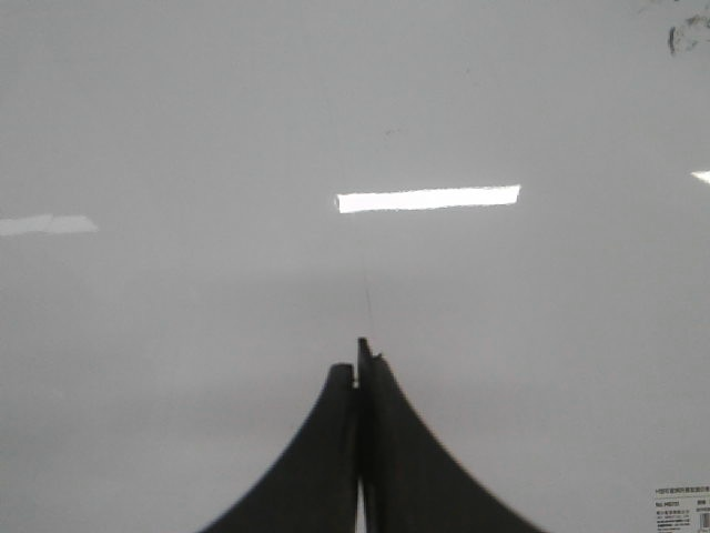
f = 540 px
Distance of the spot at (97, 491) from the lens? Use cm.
32.1 cm
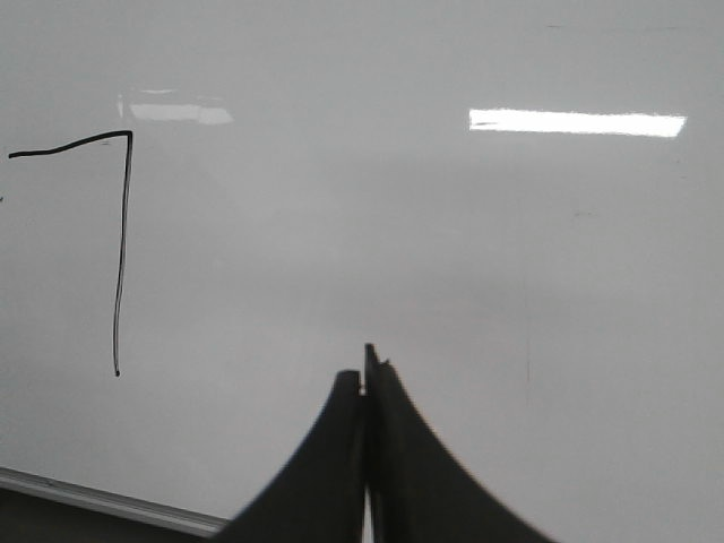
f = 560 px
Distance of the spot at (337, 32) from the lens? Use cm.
34.2 cm
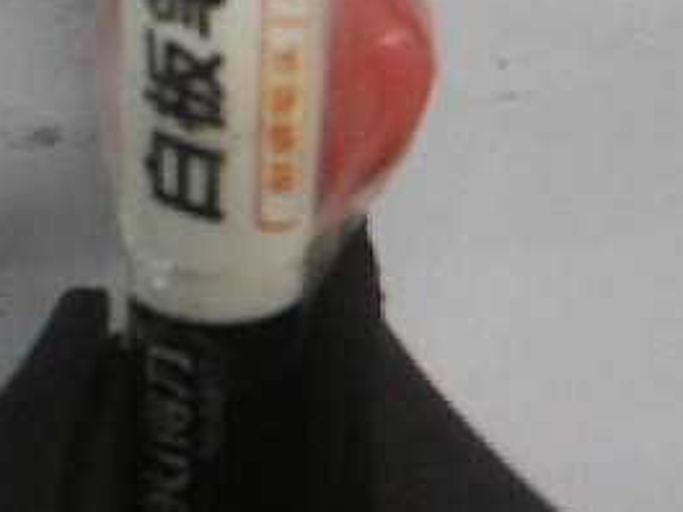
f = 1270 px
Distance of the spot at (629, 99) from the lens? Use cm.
15.5 cm
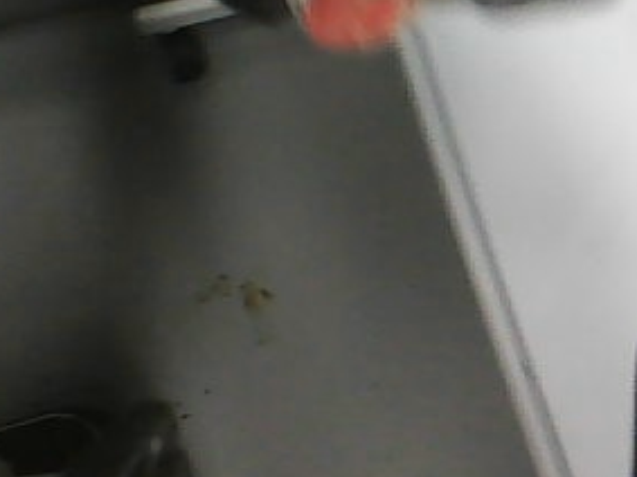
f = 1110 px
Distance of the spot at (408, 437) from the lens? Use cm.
113.8 cm
